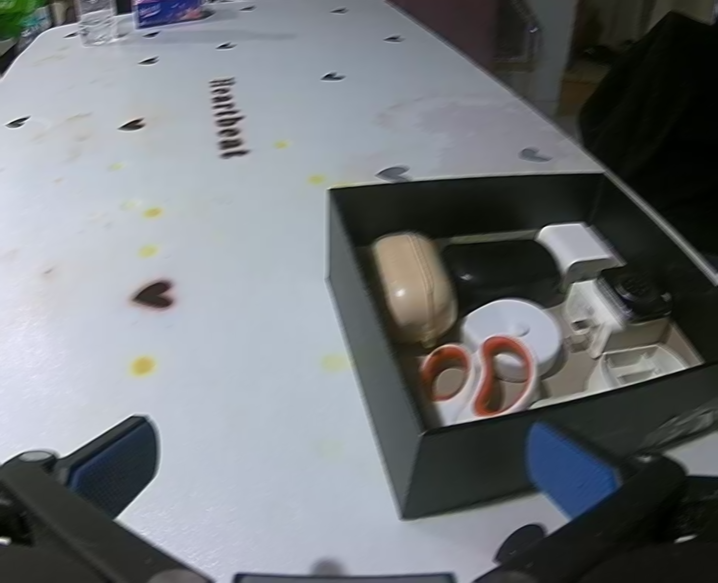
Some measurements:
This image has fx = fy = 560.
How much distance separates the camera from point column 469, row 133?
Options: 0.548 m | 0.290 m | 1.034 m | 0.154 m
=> 0.548 m
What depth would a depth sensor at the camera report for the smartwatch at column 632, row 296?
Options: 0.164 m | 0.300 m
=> 0.300 m
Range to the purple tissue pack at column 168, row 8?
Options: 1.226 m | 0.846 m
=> 0.846 m
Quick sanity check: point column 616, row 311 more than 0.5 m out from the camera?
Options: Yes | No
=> No
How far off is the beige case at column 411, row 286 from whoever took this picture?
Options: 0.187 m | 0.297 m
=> 0.297 m
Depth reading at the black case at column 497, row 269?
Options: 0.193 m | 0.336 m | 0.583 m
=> 0.336 m
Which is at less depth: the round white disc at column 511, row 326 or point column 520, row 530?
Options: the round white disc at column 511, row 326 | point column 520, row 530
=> point column 520, row 530
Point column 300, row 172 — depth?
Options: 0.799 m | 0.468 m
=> 0.468 m
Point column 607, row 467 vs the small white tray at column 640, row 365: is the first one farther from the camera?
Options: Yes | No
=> No
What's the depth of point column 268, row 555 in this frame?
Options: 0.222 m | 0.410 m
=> 0.222 m
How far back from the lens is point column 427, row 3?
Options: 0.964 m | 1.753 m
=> 1.753 m
